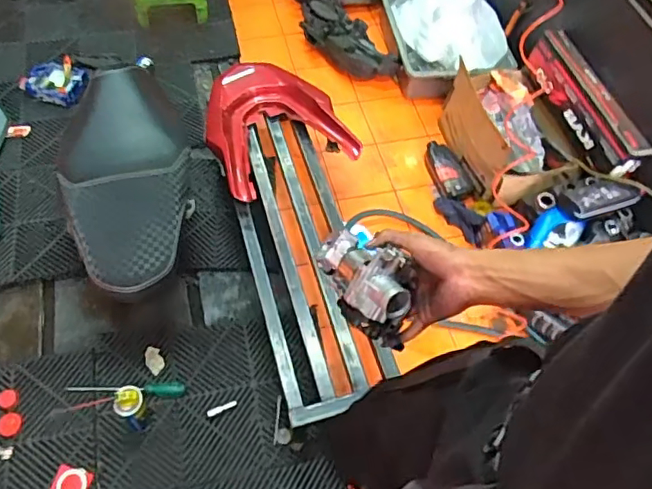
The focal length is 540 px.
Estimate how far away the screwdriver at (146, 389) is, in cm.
140.3
